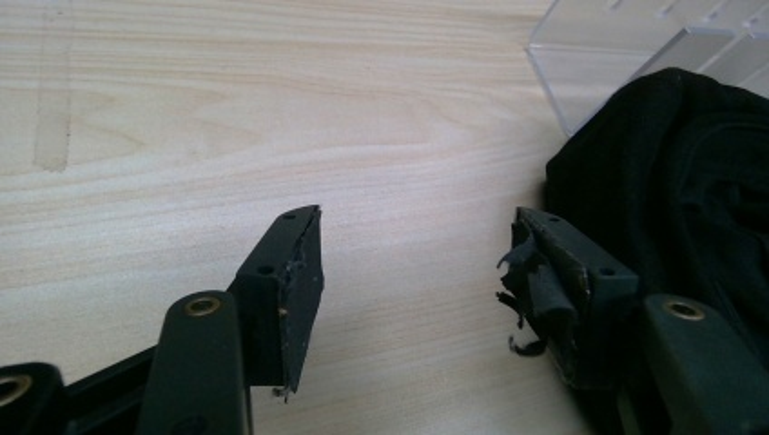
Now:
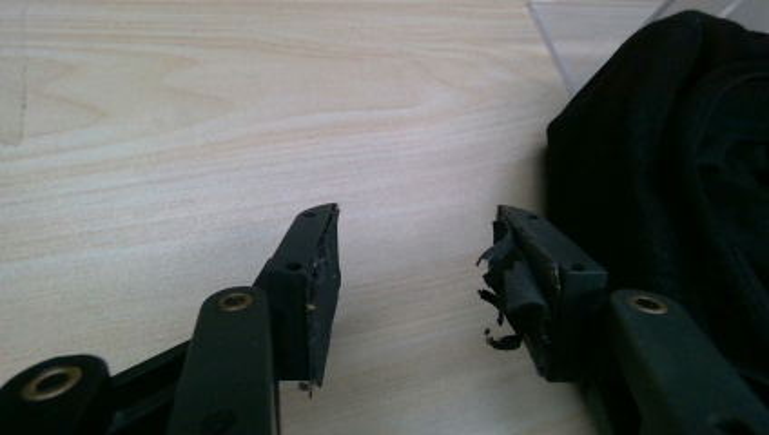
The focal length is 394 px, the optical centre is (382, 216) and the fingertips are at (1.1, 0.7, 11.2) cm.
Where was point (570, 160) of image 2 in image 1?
[569, 196]
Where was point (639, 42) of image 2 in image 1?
[628, 95]
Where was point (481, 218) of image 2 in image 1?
[487, 247]
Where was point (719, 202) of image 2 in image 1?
[700, 238]
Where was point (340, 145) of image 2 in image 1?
[357, 177]
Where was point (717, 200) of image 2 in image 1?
[699, 237]
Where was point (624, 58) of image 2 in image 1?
[616, 110]
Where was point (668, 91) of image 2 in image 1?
[655, 140]
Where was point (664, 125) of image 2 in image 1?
[652, 170]
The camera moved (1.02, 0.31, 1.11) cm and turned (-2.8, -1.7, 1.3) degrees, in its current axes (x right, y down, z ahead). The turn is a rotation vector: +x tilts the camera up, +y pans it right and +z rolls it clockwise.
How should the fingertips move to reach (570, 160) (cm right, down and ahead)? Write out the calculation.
Same point in image 1: (569, 196)
Lens distortion: small
Corrected for the turn = (569, 196) rotated by (2.8, 1.7, -1.3) degrees = (584, 172)
Shift in x = 584 − 570 = 14 px
Pixels from centre = 584 − 382 = 202 px
Depth = (focal length × move right − pixels from centre × move ahead) / shift = (394 × 1.02 − 202 × 1.11) / 14 = (401.88 − 224.22) / 14 = 177.66 / 14 = 12.7 cm
Right of the camera = (x − centre x) × depth / focal length = (570 − 382) × 12.7 / 394 = 6.1 cm
Down from the camera = (y − centre y) × depth / focal length = (160 − 216) × 12.7 / 394 = -1.8 cm
From the fingertips = (right, down, depth) − fingertips = (6.1, -1.8, 12.7) − (1.1, 0.7, 11.2) = (5.0, -2.5, 1.5) cm
Between the fingers? no
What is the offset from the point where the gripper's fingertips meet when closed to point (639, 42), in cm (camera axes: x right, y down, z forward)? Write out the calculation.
Same point in image 1: (628, 95)
Lens distortion: small
Corrected for the turn = (628, 95) rotated by (2.8, 1.7, -1.3) degrees = (646, 65)
Shift in y = 65 − 42 = 23 px
Pixels from centre = 65 − 216 = -151 px
Depth = (focal length × move down − pixels from centre × move ahead) / shift = (394 × 0.31 − (-151) × 1.11) / 23 = (122.14 − (-167.61)) / 23 = 289.75 / 23 = 12.6 cm
Right of the camera = (x − centre x) × depth / focal length = (639 − 382) × 12.6 / 394 = 8.2 cm
Down from the camera = (y − centre y) × depth / focal length = (42 − 216) × 12.6 / 394 = -5.6 cm
From the fingertips = (right, down, depth) − fingertips = (8.2, -5.6, 12.6) − (1.1, 0.7, 11.2) = (7.1, -6.3, 1.4) cm
Between the fingers? no
